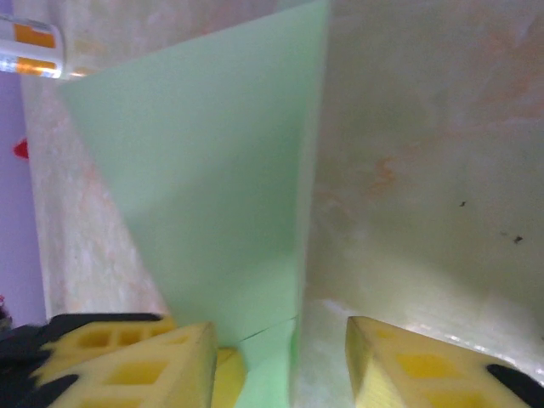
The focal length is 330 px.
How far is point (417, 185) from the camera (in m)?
0.109
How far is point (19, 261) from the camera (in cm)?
55.4
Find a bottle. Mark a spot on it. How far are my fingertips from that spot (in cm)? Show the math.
Where the fingertips would meet: pixel (280, 334), depth ≈ 9.3 cm
Bottle: pixel (31, 44), depth ≈ 30.8 cm
Forward = object depth − fingertip depth = 30.8 − 9.3 = 21.5 cm
Right of the fingertips ≈ -23.0 cm
Down from the fingertips ≈ -18.7 cm
Distance = √(forward² + right² + down²) = √(21.5² + (-23.0)² + (-18.7)²) = 36.6 cm
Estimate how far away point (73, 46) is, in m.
0.310
